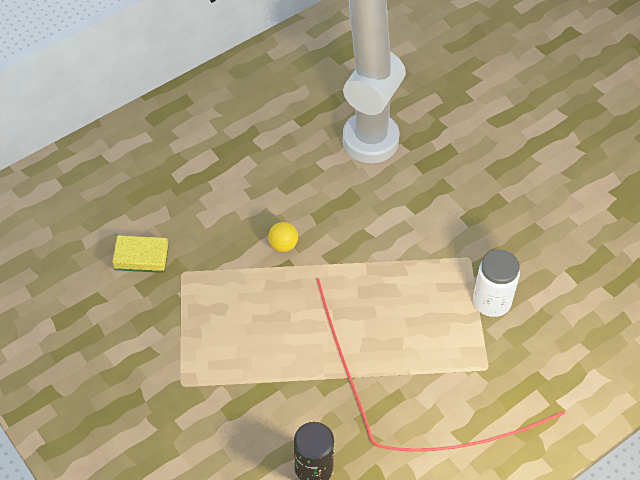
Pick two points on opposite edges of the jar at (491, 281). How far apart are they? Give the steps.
Real size ≈ 6.9 cm
Endpoints: (477, 278), (515, 287)
Size in pixels = √((515 - 477)² + (287 - 278)²) = 39 px
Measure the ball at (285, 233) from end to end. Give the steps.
Real size ≈ 5.5 cm
Endpoints: (273, 247), (293, 226)
Size in pixels = √((293 - 273)² + (247 - 226)²) = 29 px
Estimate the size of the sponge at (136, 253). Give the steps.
Real size ≈ 9.9 cm
Endpoints: (114, 252), (166, 255)
Size in pixels = √((166 - 114)² + (255 - 252)²) = 52 px
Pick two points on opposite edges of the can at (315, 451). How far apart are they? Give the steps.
Real size ≈ 6.3 cm
Endpoints: (294, 451), (333, 451)
Size in pixels = 333 - 294 = 39 px
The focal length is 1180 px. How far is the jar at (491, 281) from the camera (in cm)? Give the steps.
Distance = focal length × real size / size in pixels = 1180 × 6.9 / 39 = 208.8 cm
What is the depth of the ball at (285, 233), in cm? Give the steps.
Distance = focal length × real size / size in pixels = 1180 × 5.5 / 29 = 223.8 cm
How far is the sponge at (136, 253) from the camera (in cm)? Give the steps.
Distance = focal length × real size / size in pixels = 1180 × 9.9 / 52 = 224.7 cm
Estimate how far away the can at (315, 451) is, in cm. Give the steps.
Distance = focal length × real size / size in pixels = 1180 × 6.3 / 39 = 190.6 cm
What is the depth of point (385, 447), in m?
2.044
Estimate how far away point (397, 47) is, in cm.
257.9
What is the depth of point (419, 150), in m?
2.419
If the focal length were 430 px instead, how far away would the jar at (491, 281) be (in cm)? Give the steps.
Distance = focal length × real size / size in pixels = 430 × 6.9 / 39 = 76.1 cm
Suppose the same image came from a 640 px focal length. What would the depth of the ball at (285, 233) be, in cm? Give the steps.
Distance = focal length × real size / size in pixels = 640 × 5.5 / 29 = 121.4 cm
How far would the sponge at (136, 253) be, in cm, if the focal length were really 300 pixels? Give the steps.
Distance = focal length × real size / size in pixels = 300 × 9.9 / 52 = 57.1 cm
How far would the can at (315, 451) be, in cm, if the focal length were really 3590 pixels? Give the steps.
Distance = focal length × real size / size in pixels = 3590 × 6.3 / 39 = 579.9 cm
